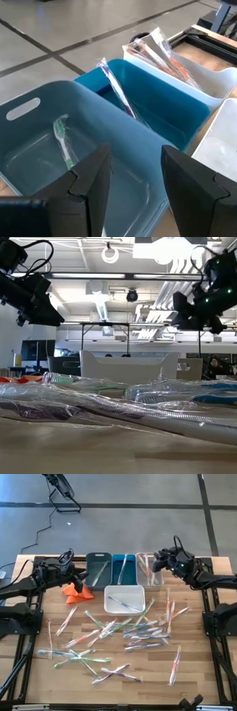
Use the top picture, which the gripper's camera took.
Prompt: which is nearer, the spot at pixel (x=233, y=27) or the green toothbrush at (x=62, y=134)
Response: green toothbrush at (x=62, y=134)

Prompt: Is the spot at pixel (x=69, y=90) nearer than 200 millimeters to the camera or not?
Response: no

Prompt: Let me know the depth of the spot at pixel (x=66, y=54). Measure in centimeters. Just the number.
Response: 215.0

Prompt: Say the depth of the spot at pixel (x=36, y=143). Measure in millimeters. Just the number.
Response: 294

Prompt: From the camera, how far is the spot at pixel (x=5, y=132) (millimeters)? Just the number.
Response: 253

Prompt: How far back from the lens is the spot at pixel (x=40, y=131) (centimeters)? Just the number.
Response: 29.8

